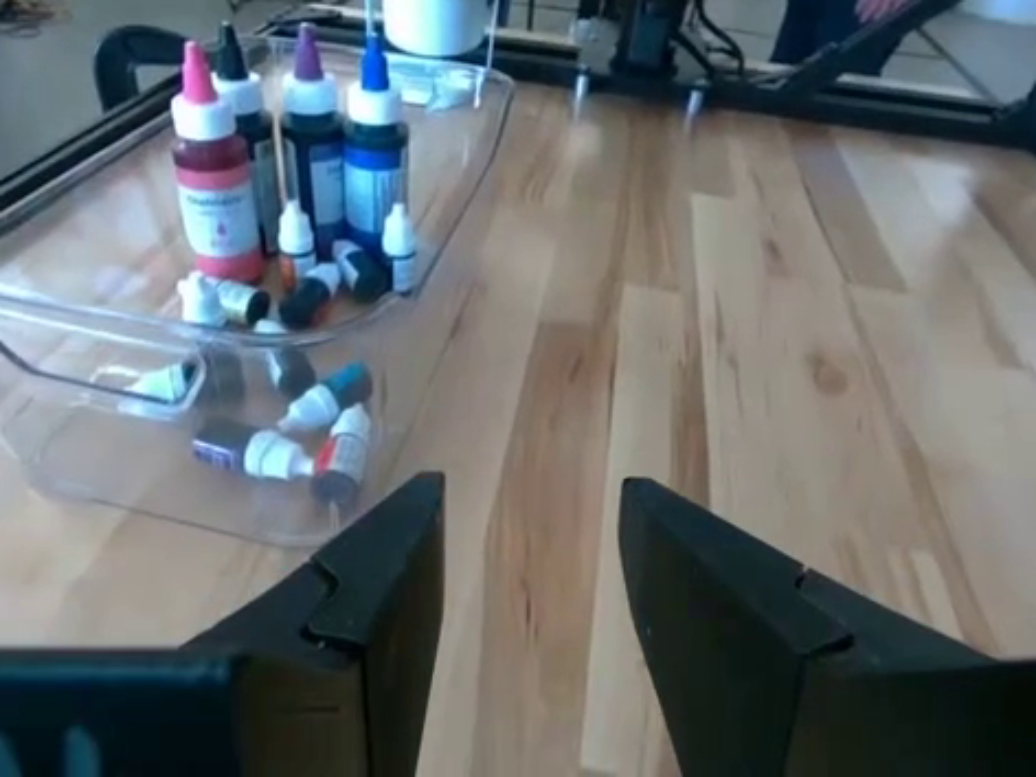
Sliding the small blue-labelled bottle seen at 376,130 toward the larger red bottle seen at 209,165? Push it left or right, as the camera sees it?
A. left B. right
A
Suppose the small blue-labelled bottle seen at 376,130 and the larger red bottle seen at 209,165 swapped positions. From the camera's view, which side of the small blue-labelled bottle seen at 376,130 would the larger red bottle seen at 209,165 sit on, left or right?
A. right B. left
A
